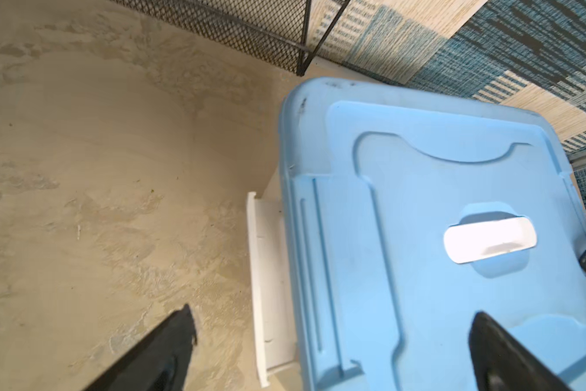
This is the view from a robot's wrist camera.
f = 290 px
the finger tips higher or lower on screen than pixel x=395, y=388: Higher.
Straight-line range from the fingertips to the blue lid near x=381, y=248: 9 centimeters.
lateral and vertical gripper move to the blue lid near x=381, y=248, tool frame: 3 centimeters to the right, 4 centimeters down.
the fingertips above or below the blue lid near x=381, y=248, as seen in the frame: Below.
